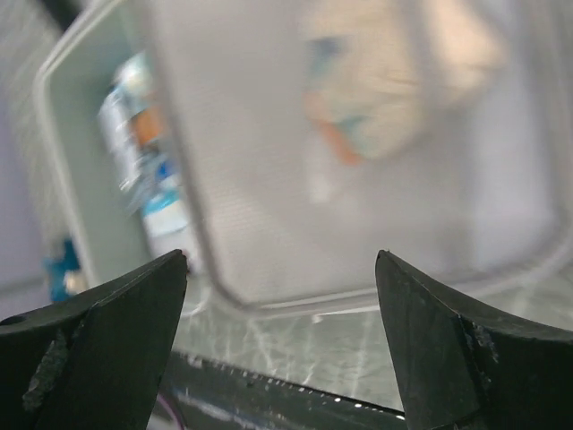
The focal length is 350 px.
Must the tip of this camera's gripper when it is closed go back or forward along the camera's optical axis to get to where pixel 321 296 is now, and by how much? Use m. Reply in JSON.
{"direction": "forward", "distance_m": 0.071}

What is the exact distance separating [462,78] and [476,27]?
0.024 meters

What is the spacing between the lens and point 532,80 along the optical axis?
18.5 cm

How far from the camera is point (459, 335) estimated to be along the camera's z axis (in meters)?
0.073

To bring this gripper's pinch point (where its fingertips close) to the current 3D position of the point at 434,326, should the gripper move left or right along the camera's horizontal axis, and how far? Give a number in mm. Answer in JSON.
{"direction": "right", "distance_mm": 40}

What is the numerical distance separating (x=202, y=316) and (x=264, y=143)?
27.4cm

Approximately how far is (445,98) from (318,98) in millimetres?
71

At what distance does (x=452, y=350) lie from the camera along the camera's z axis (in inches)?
3.03

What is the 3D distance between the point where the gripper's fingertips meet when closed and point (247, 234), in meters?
0.086

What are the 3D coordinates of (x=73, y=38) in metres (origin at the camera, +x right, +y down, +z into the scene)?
(-0.196, -0.156, 0.311)

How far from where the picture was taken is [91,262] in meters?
0.391

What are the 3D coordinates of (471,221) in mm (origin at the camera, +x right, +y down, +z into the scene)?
(110, 5, 217)

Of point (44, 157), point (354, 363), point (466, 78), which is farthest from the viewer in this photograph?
point (44, 157)

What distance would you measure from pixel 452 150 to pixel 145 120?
0.939 feet

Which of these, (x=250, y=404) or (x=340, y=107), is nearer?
(x=340, y=107)

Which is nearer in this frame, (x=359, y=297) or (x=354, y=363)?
(x=359, y=297)

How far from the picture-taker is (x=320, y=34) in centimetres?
20.2

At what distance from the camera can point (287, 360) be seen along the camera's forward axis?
1.140 ft

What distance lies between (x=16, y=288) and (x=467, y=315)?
72.3 cm

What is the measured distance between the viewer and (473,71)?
17.9 centimetres

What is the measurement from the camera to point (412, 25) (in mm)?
182

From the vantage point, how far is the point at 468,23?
6.87 inches

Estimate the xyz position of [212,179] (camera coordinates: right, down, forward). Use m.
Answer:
(-0.055, -0.023, 0.241)

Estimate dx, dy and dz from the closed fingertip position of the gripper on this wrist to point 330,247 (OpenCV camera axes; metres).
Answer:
(0.028, 0.003, 0.068)

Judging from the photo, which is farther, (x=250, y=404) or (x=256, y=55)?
(x=250, y=404)

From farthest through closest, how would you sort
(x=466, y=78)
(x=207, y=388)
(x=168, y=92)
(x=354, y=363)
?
1. (x=207, y=388)
2. (x=354, y=363)
3. (x=168, y=92)
4. (x=466, y=78)

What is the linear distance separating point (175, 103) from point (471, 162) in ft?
0.645
